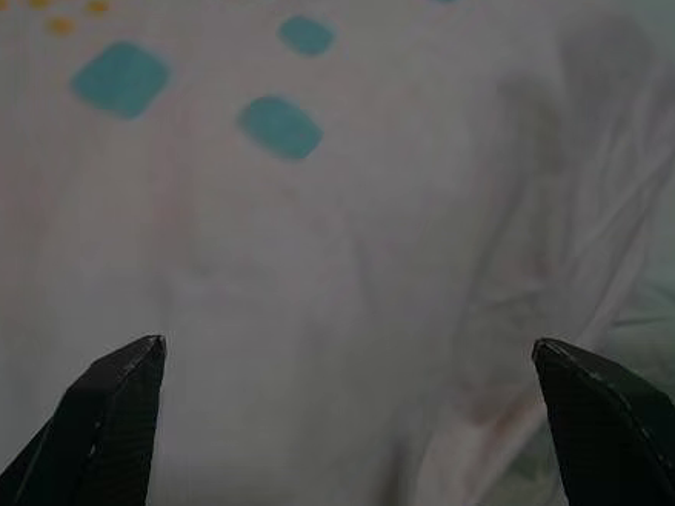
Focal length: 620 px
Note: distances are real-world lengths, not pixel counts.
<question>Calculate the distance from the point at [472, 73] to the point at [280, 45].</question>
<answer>67 millimetres</answer>
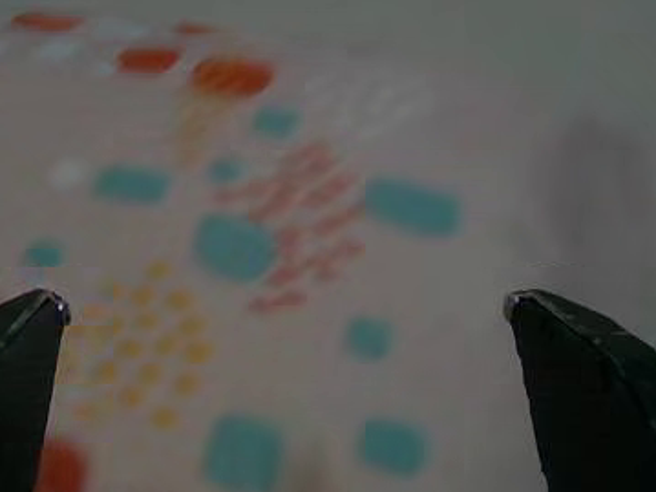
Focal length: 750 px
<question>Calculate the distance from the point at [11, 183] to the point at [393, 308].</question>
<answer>161 millimetres</answer>
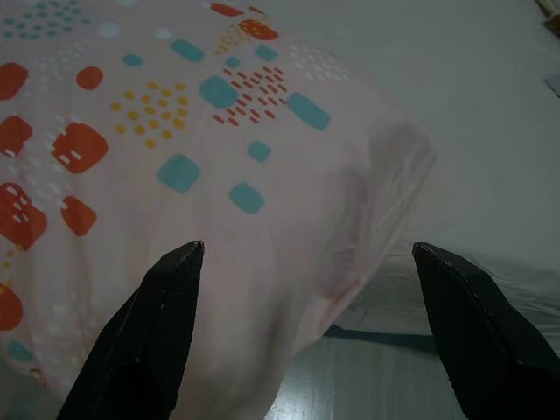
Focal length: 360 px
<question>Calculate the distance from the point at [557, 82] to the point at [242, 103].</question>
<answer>685 millimetres</answer>
